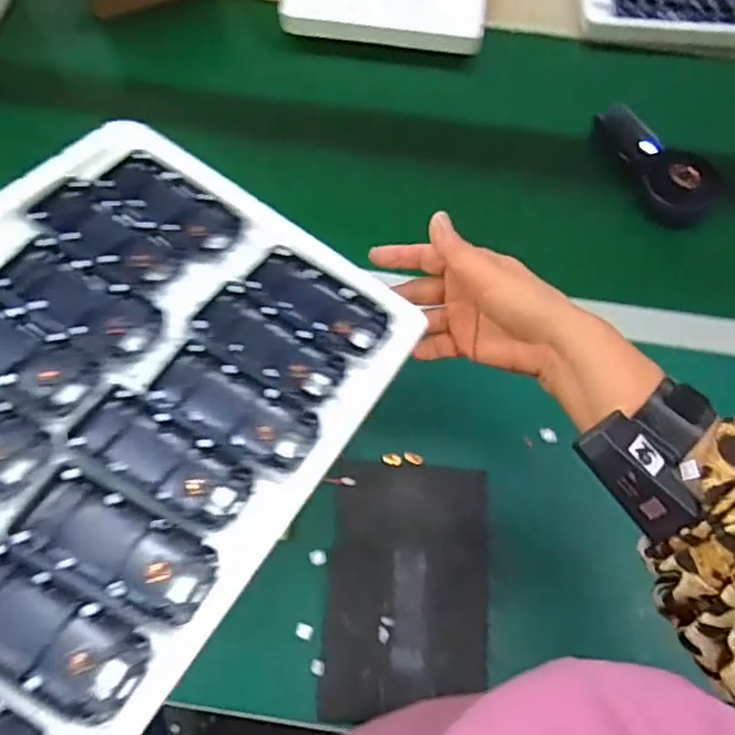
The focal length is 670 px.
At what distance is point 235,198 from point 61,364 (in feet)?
0.517

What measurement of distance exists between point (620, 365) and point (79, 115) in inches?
32.90

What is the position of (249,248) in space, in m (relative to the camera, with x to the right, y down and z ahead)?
(-0.076, -0.078, 0.438)

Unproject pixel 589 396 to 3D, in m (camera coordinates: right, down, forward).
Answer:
(0.139, 0.018, 0.412)

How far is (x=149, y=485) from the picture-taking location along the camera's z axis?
33.9 cm

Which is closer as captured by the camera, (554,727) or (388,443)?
(554,727)

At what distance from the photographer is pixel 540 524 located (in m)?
0.628

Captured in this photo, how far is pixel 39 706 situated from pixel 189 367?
0.176 m

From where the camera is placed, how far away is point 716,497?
0.355m

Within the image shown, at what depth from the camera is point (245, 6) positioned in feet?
3.001

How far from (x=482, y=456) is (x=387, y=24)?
0.541m

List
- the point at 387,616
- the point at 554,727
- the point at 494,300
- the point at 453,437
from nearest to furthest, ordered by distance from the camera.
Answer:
the point at 554,727 < the point at 494,300 < the point at 387,616 < the point at 453,437

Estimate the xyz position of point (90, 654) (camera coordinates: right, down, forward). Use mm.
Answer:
(-123, 128, 302)

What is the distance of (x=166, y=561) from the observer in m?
0.333

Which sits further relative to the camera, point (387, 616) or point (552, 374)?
point (387, 616)

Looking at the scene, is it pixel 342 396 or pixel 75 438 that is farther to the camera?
pixel 342 396

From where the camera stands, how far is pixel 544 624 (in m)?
0.613

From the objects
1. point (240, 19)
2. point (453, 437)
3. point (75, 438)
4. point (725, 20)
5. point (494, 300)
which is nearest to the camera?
point (75, 438)

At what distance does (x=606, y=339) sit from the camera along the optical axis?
1.314ft

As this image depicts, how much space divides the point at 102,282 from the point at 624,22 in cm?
74.6

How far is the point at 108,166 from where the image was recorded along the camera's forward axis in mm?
432

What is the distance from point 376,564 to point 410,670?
0.088 m

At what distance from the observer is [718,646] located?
36.2cm
